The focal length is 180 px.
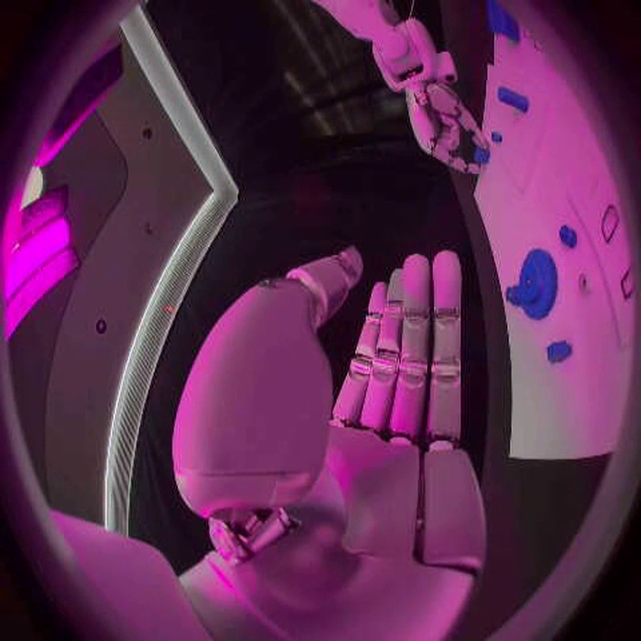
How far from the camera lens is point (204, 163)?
1.346 m

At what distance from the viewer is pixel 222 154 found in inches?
57.23
